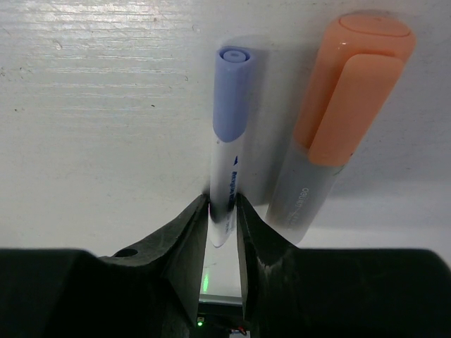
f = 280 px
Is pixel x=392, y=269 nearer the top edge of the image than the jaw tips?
no
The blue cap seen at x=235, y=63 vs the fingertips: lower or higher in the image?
higher
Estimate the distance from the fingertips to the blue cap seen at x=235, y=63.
approx. 8.4 cm
